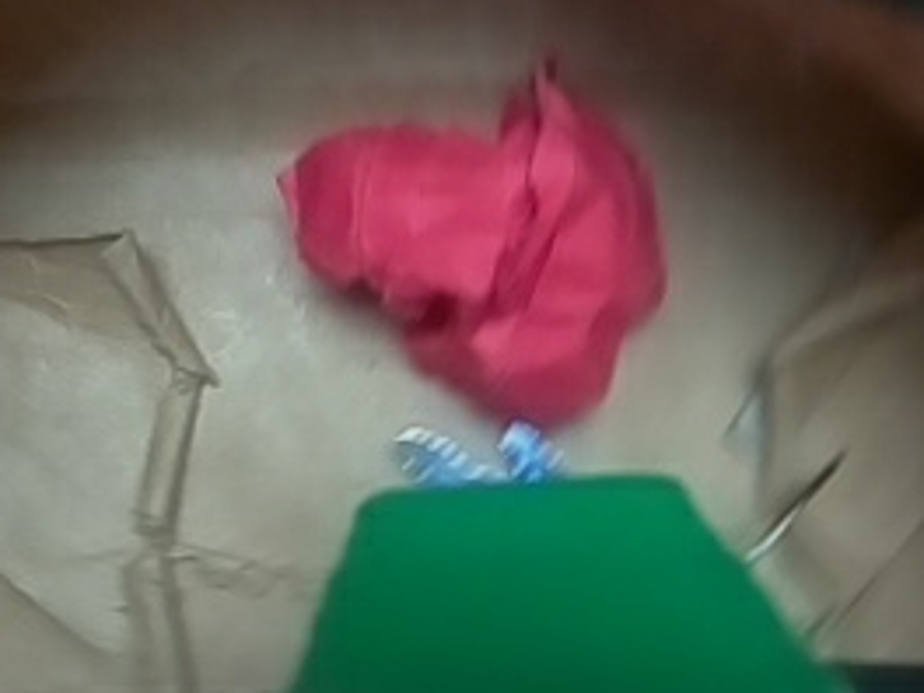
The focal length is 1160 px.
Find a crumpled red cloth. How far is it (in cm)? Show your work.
Location: (484, 246)
Opposite edges: (393, 127), (617, 362)
Size in pixels = sqrt((617 - 393)^2 + (362 - 127)^2) = 325 px
Real size ≈ 4.6 cm
Distance from the camera = focal length * real size / size in pixels = 1160 * 4.6 / 325 = 16.4 cm
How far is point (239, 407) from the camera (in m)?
0.18
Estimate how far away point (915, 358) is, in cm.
19.9
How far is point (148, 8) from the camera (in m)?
0.17
